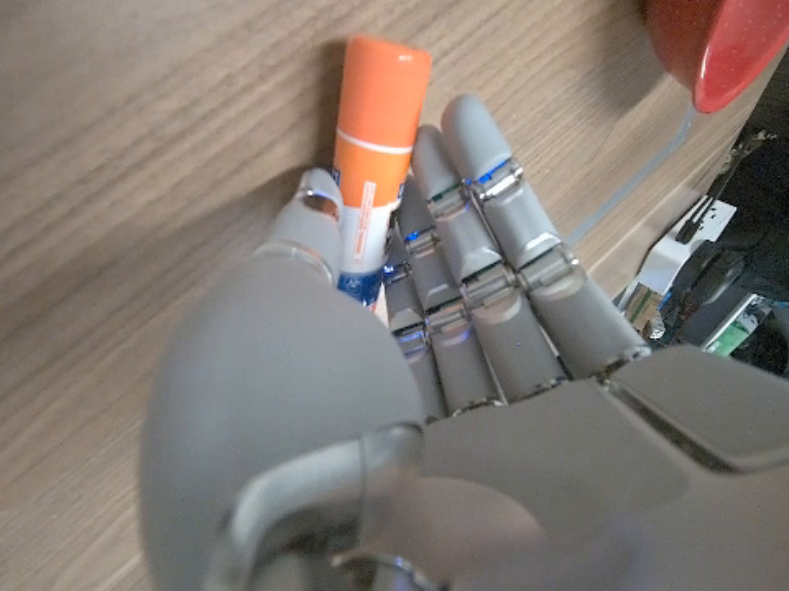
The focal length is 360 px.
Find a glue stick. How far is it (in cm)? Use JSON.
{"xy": [375, 156], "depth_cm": 11.5}
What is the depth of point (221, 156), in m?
0.119
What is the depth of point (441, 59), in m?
0.151
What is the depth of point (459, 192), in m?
0.117
